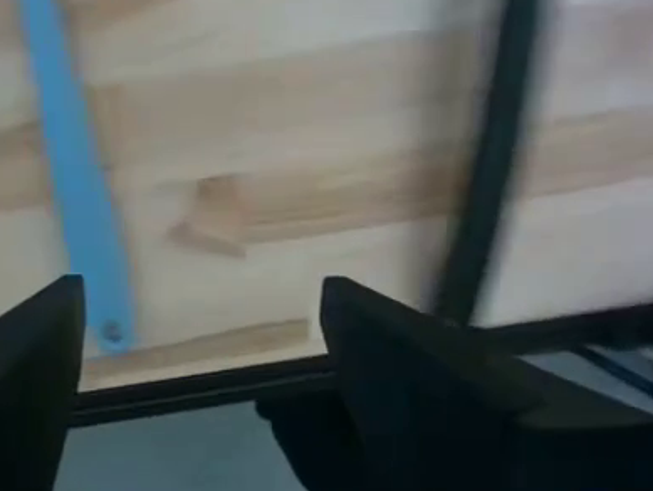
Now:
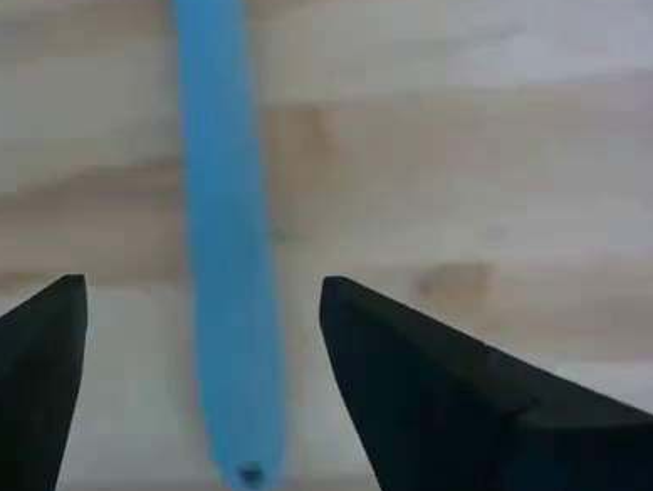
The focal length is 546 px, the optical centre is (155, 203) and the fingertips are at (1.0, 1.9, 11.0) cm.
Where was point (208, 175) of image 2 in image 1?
[55, 130]
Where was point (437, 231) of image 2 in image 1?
[200, 153]
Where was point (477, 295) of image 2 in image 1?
[234, 192]
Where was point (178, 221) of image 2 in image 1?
[41, 161]
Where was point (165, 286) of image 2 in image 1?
[37, 206]
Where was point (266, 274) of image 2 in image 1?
[101, 192]
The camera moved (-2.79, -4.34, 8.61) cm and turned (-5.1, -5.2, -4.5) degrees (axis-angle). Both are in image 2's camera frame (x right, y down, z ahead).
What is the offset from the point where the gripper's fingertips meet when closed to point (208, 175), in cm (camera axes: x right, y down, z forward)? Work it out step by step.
In image 1: (55, 130)
Lens distortion: small
Corrected for the turn = (55, 130) rotated by (5.1, 5.2, 4.5) degrees = (112, 75)
Shift in y = 75 - 175 = -100 px
Pixels from centre = 75 - 203 = -128 px
Depth = (focal length * move down - pixels from centre * move ahead) / shift = (546 * (-4.34) - (-128) * 8.61) / (-100) = (-2369.64 - (-1102.08)) / (-100) = -1267.56 / (-100) = 12.7 cm
Right of the camera = (x - centre x) * depth / focal length = (208 - 155) * 12.7 / 546 = 1.2 cm
Down from the camera = (y - centre y) * depth / focal length = (175 - 203) * 12.7 / 546 = -0.7 cm
From the fingertips = (right, down, depth) - fingertips = (1.2, -0.7, 12.7) - (1.0, 1.9, 11.0) = (0.2, -2.6, 1.7) cm
If I closed now, would that point be between the fingertips? no
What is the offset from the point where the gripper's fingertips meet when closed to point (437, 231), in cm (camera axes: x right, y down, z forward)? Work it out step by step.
In image 1: (200, 153)
Lens distortion: small
Corrected for the turn = (200, 153) rotated by (5.1, 5.2, 4.5) degrees = (257, 108)
Shift in x = 257 - 437 = -180 px
Pixels from centre = 257 - 155 = 102 px
Depth = (focal length * move right - pixels from centre * move ahead) / shift = (546 * (-2.79) - 102 * 8.61) / (-180) = (-1523.34 - 878.22) / (-180) = -2401.56 / (-180) = 13.3 cm
Right of the camera = (x - centre x) * depth / focal length = (437 - 155) * 13.3 / 546 = 6.9 cm
Down from the camera = (y - centre y) * depth / focal length = (231 - 203) * 13.3 / 546 = 0.7 cm
From the fingertips = (right, down, depth) - fingertips = (6.9, 0.7, 13.3) - (1.0, 1.9, 11.0) = (5.9, -1.2, 2.3) cm
If I closed now, would that point be between the fingertips? no
